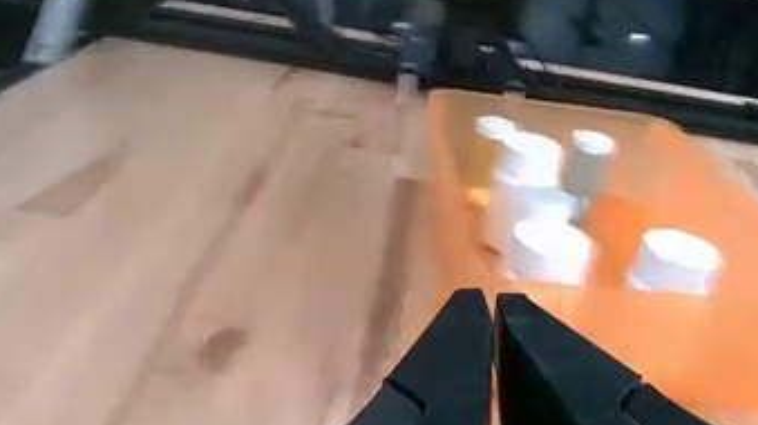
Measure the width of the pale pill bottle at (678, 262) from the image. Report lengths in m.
0.039 m.
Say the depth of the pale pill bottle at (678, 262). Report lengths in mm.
337 mm.
